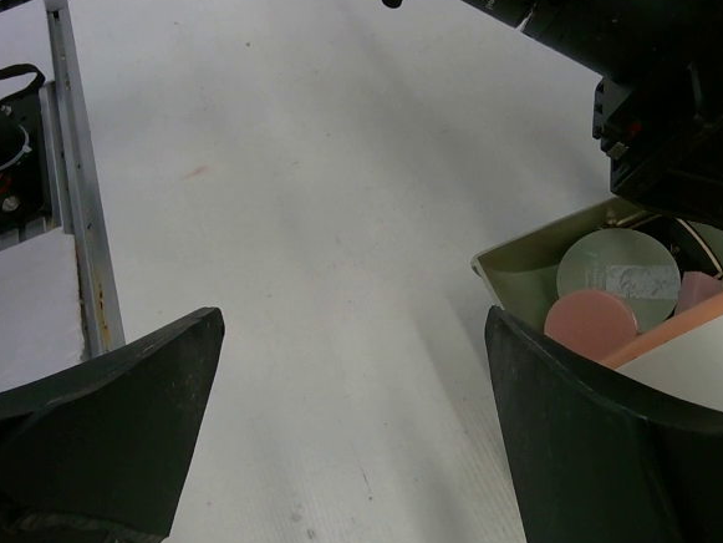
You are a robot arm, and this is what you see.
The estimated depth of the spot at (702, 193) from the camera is 23 centimeters.
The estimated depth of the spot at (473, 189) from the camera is 45 centimeters.
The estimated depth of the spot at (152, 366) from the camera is 11 centimeters.
